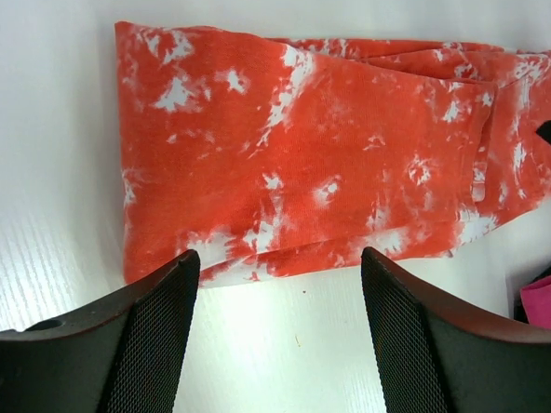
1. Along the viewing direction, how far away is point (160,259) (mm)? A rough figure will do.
250 mm or so.
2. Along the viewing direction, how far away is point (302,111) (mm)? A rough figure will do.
287 mm or so.
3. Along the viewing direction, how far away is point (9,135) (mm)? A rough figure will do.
230 mm or so.
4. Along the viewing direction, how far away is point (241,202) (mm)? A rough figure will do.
279 mm or so.
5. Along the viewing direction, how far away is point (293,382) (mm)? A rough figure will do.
331 mm or so.
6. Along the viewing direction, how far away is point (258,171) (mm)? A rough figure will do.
278 mm or so.
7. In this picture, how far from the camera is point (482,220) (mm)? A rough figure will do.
405 mm, roughly.
